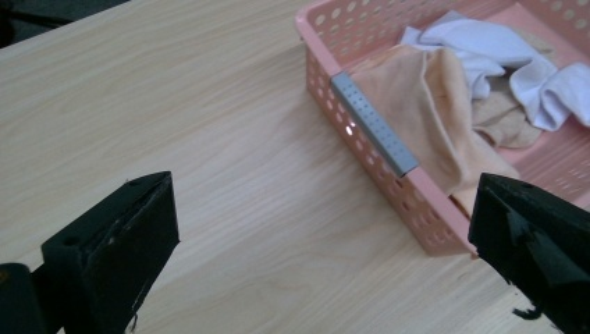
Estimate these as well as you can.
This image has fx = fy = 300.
sensor-to-white cloth seen at (501, 63) distance:
26 cm
Distance (the white cloth seen at (501, 63), the peach-tan cloth seen at (430, 118)):
11 cm
real distance the point at (194, 308) to the point at (156, 240):
17 cm
point-to-point distance the point at (394, 295)–the point at (376, 253):
3 cm
the point at (376, 253) distance from lens:
24 cm
camera depth of the peach-tan cloth seen at (430, 118):
22 cm
the point at (164, 315) observed depth:
22 cm
